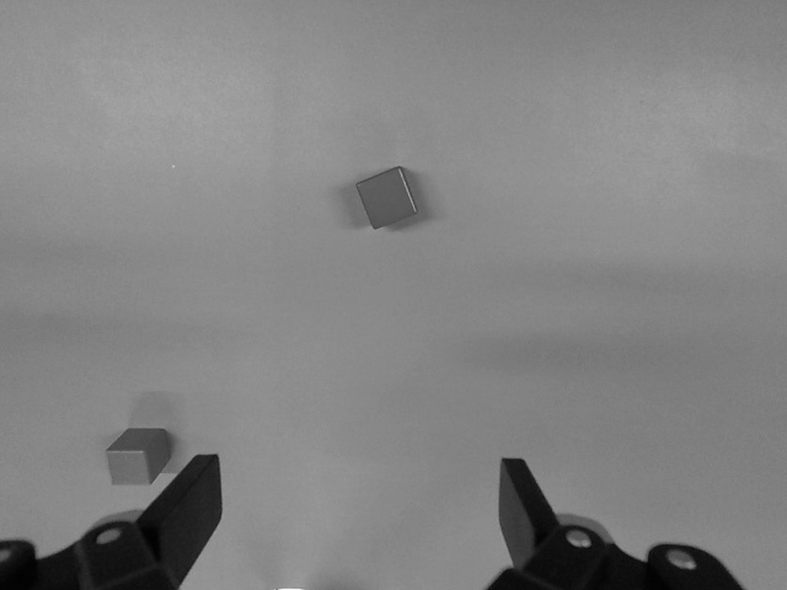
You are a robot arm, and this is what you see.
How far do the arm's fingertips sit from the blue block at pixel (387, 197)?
35.1 cm

